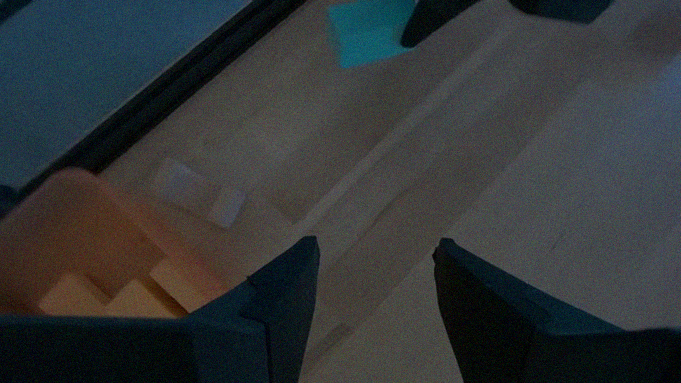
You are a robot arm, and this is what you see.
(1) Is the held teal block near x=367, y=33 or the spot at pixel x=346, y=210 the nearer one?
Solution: the held teal block near x=367, y=33
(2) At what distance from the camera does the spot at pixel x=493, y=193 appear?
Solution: about 30.1 centimeters
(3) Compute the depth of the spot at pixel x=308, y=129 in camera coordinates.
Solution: about 30.5 centimeters
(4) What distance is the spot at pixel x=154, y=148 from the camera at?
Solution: about 29.5 centimeters
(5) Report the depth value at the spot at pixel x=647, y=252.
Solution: about 29.6 centimeters
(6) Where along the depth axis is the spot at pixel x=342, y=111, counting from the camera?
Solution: about 31.0 centimeters
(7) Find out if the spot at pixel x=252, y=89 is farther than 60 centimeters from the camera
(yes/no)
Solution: no
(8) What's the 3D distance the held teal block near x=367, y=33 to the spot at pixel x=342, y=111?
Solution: about 8.4 centimeters
